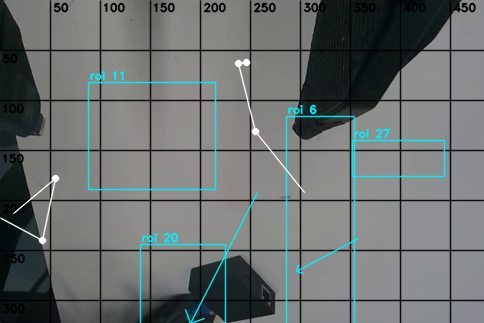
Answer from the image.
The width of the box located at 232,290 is 0.053 m.
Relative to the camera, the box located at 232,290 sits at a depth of 0.262 m.
